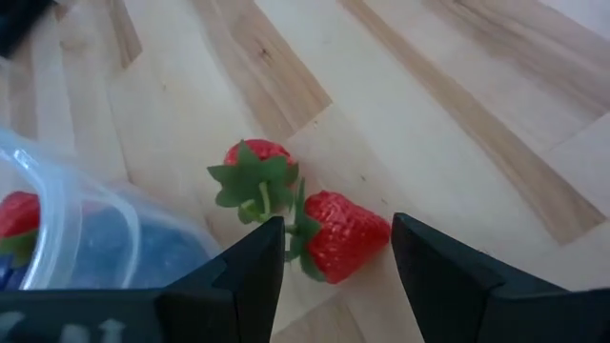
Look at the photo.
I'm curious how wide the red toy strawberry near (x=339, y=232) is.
3.0 centimetres
